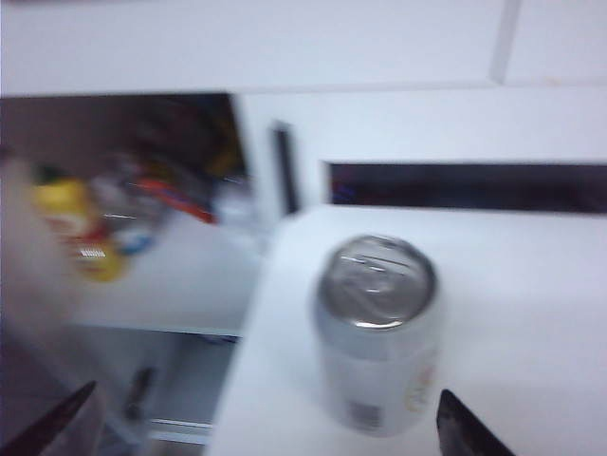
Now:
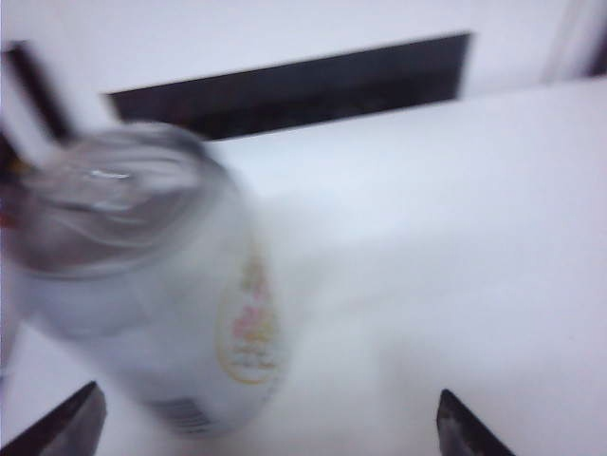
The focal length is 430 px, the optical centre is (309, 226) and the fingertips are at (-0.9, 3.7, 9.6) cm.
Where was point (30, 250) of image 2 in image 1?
[330, 301]
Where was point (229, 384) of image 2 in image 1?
[402, 409]
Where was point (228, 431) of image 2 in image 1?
[384, 435]
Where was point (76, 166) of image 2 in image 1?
[349, 256]
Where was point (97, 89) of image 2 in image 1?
[319, 157]
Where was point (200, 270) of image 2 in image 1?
[419, 342]
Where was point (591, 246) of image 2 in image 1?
out of view
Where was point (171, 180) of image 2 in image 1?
[409, 280]
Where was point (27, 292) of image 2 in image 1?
[319, 319]
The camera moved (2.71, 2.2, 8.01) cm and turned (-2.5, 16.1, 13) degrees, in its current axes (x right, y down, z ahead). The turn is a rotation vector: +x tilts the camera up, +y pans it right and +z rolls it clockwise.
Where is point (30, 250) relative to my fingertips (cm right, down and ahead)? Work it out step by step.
In image 1: (330, 301)
Lens distortion: small
Without the rotation = (330, 301) rotated by (2.5, -16.1, -13) degrees = (223, 290)
Shift in x = 223 - 30 = 193 px
Pixels from centre = 223 - 309 = -86 px
Depth = (focal length × move right - pixels from centre × move ahead) / shift = (430 × 2.71 - (-86) × 8.01) / 193 = (1165.3 - (-688.86)) / 193 = 1854.16 / 193 = 9.6 cm
Right of the camera = (x - centre x) × depth / focal length = (30 - 309) × 9.6 / 430 = -6.2 cm
Down from the camera = (y - centre y) × depth / focal length = (250 - 226) × 9.6 / 430 = 0.5 cm
Offset = (right, down, depth) - fingertips = (-6.2, 0.5, 9.6) - (-0.9, 3.7, 9.6) = (-5.3, -3.2, 0.0) cm
Would closing now pinch that exact spot? no
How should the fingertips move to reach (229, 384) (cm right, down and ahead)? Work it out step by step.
In image 1: (402, 409)
Lens distortion: small
Without the rotation = (402, 409) rotated by (2.5, -16.1, -13) degrees = (315, 371)
Shift in x = 315 - 229 = 86 px
Pixels from centre = 315 - 309 = 6 px
Depth = (focal length × move right - pixels from centre × move ahead) / shift = (430 × 2.71 - 6 × 8.01) / 86 = (1165.3 - 48.06) / 86 = 1117.24 / 86 = 13.0 cm
Right of the camera = (x - centre x) × depth / focal length = (229 - 309) × 13.0 / 430 = -2.4 cm
Down from the camera = (y - centre y) × depth / focal length = (384 - 226) × 13.0 / 430 = 4.8 cm
Offset = (right, down, depth) - fingertips = (-2.4, 4.8, 13.0) - (-0.9, 3.7, 9.6) = (-1.5, 1.1, 3.4) cm
Would closing now pinch that exact spot? no
